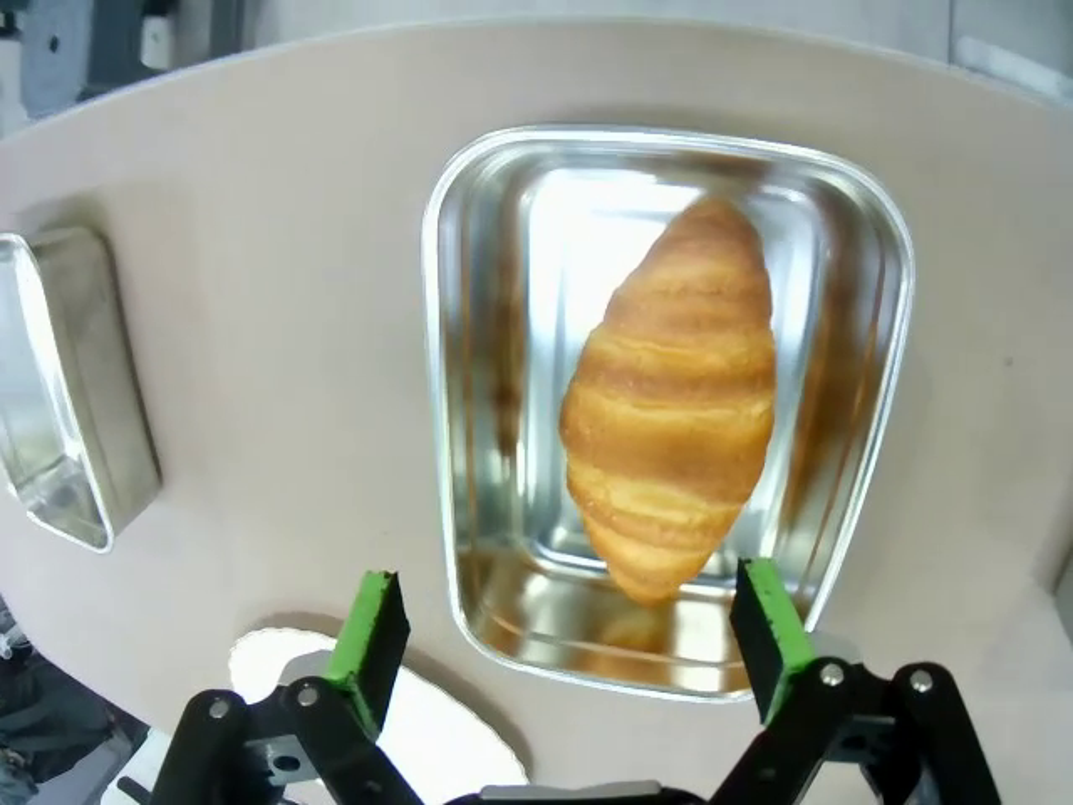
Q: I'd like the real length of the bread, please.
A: ~11.4 centimeters
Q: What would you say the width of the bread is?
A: ~6.2 centimeters
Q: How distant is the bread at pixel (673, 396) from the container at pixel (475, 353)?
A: ~6.3 centimeters
